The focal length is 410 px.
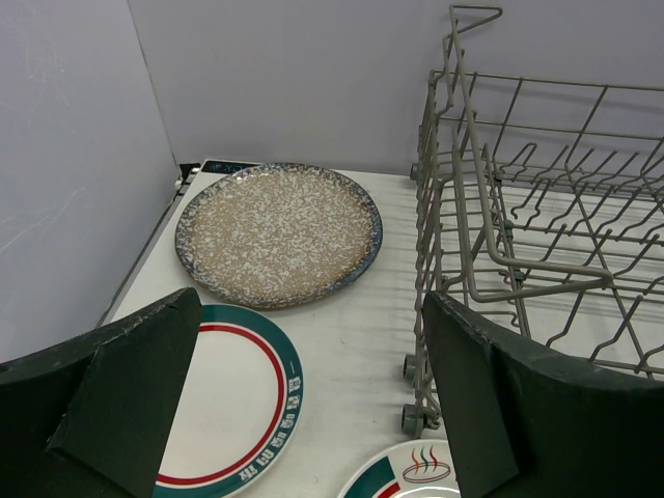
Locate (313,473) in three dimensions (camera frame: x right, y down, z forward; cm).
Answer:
(-0.9, 19.3, 35.3)

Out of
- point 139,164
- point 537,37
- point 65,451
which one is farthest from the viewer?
point 139,164

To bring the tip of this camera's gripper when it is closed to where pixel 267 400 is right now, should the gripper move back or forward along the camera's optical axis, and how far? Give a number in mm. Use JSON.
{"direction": "forward", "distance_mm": 240}

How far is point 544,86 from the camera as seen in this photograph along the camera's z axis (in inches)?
21.36

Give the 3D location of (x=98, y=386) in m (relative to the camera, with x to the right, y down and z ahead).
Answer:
(-0.048, 0.028, 0.085)

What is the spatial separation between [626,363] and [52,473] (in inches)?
19.73

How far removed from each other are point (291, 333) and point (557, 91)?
1.565 ft

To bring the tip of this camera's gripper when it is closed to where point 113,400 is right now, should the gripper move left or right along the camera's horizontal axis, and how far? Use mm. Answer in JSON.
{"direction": "left", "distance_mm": 42}

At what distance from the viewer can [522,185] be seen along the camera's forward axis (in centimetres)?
62.6

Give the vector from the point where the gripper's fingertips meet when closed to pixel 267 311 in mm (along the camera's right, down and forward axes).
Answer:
(-60, 51, 317)

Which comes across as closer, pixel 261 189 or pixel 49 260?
pixel 49 260

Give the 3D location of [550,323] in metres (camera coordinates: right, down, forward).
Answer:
(0.256, 0.080, 0.458)

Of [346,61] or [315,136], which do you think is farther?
[315,136]

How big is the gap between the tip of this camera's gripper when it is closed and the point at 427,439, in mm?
266

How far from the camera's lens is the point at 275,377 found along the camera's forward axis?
0.404 m

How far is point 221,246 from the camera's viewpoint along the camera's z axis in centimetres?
53.5

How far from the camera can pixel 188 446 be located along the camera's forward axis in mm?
363

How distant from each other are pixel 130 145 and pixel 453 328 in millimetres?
551

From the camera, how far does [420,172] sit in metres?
0.607

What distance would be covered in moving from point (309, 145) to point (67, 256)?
1.234ft

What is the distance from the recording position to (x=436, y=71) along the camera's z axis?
542 millimetres

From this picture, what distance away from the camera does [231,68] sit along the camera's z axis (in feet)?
1.887

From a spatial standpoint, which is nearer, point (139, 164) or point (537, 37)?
point (537, 37)

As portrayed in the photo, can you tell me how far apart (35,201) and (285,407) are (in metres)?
0.312

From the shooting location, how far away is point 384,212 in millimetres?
597

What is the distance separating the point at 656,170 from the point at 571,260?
235 mm

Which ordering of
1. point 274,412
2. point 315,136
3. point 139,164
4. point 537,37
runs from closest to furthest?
1. point 274,412
2. point 537,37
3. point 139,164
4. point 315,136
